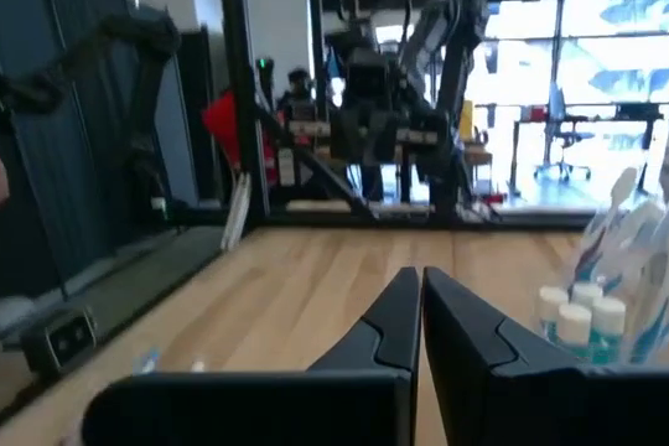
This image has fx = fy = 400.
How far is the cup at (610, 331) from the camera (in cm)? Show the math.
True size ≈ 2.1 cm
Edges: (593, 330), (624, 332)
Apparent size = √((624 − 593)² + (332 − 330)²) = 31 px
Distance from the camera = focal length × true size / apparent size = 400 × 2.1 / 31 = 27.1 cm
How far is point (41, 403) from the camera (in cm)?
34.2
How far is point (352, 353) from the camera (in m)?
0.062
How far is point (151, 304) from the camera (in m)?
0.506
